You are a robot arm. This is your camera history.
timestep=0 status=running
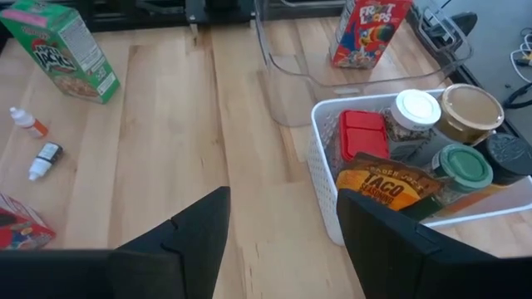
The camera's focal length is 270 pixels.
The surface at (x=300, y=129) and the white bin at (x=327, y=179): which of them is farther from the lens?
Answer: surface at (x=300, y=129)
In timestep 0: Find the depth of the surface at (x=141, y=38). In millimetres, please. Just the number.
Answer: 465
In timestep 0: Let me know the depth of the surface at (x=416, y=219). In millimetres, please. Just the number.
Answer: 266
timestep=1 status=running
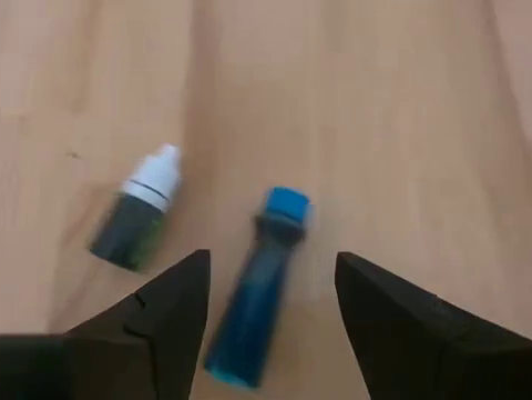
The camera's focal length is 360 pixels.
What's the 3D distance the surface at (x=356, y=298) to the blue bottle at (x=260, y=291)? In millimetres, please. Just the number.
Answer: 35
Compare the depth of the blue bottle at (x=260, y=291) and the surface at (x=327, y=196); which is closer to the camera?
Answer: blue bottle at (x=260, y=291)
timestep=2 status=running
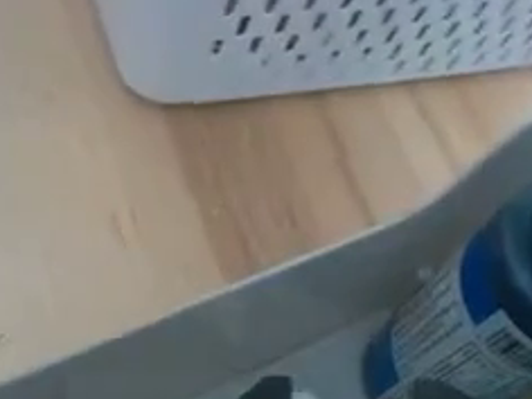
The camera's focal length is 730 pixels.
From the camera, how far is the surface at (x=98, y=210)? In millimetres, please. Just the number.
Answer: 203
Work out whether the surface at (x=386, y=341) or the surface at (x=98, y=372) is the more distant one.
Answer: surface at (x=386, y=341)
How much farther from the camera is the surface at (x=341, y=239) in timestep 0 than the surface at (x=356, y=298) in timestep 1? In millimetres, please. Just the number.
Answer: 193
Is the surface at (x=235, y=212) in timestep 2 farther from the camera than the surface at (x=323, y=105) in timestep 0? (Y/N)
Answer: N
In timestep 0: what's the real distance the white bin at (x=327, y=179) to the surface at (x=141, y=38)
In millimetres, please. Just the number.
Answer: 407
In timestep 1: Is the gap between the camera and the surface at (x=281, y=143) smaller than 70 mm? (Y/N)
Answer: N
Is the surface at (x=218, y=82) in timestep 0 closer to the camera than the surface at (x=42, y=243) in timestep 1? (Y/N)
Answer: N
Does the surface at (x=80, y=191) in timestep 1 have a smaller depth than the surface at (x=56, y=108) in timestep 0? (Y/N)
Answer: Y
